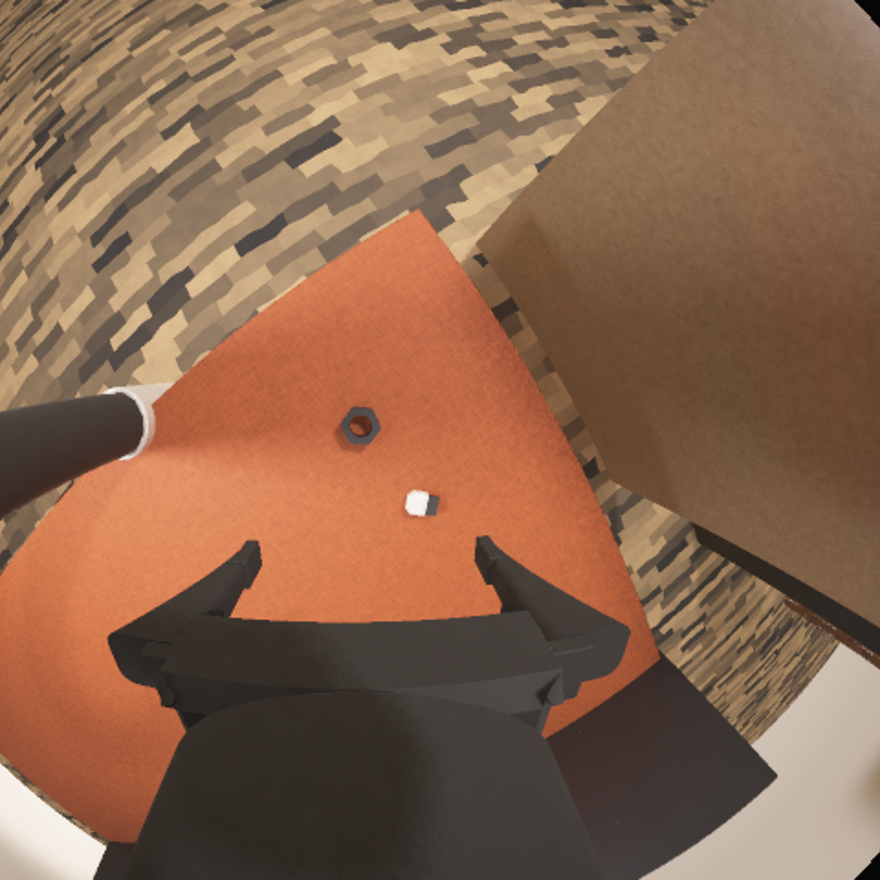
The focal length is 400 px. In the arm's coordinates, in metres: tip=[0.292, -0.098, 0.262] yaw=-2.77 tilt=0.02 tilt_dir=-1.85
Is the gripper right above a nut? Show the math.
Nut: pixel (360, 437)
Spot straight below the gripper: (366, 443)
Gap right in the image: about -0.007 m
Gap up in the image: about 0.007 m
Image right, in the arm's axes = (cos(yaw), sin(yaw)) = (cos(-2.77), sin(-2.77)) = (-0.932, -0.363)
Image up, in the arm's axes = (-sin(yaw), cos(yaw)) = (0.363, -0.932)
Move = gap right * image right + gap up * image up = -0.007 * (-0.932, -0.363) + 0.007 * (0.363, -0.932) = (0.009, -0.004) m
Goal = tip + move = (0.292, -0.098) + (0.009, -0.004) = (0.301, -0.102) m
Length of the move = sqrt(0.009^2 + (-0.004)^2) = 0.010 m
Lined up (within 0.02 m)? 0.010 < 0.02, so yes
